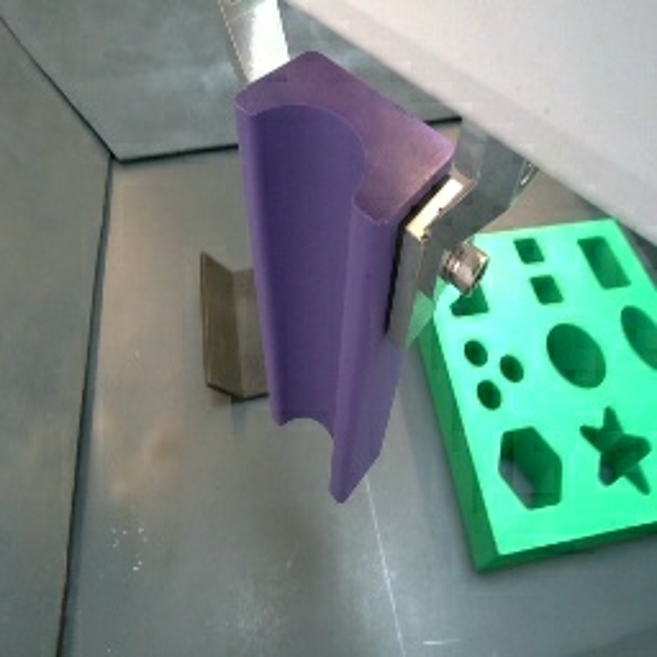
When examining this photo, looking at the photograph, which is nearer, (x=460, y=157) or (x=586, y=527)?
(x=460, y=157)

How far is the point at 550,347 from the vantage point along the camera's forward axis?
0.393 meters

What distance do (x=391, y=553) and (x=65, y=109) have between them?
539 mm

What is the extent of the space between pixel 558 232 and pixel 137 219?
1.579ft

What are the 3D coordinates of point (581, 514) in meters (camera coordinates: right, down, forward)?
(0.194, 0.104, 0.296)

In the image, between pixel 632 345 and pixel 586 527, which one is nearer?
pixel 586 527

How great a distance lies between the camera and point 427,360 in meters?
0.397

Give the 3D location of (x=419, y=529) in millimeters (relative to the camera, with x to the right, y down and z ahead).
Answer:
(83, 128, 337)

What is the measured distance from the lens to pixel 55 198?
433 millimetres

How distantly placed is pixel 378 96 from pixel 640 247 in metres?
0.518

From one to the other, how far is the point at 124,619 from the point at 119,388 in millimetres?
156

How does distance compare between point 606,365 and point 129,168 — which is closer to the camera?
point 606,365

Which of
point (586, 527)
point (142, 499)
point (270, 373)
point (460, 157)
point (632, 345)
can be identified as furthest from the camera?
point (632, 345)

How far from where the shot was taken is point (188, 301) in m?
0.434

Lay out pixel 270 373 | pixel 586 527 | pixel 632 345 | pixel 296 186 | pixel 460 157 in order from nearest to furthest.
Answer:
pixel 460 157 < pixel 296 186 < pixel 270 373 < pixel 586 527 < pixel 632 345

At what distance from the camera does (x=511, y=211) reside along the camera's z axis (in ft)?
1.659

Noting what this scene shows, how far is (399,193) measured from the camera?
4.22 inches

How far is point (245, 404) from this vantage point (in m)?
0.383

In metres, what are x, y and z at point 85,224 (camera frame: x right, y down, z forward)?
(-0.269, -0.089, 0.454)

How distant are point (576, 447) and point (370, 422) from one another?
9.16 inches

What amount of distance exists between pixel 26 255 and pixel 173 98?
242mm

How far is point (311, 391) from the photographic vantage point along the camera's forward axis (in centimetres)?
21.2

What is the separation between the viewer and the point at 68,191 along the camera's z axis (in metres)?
0.452
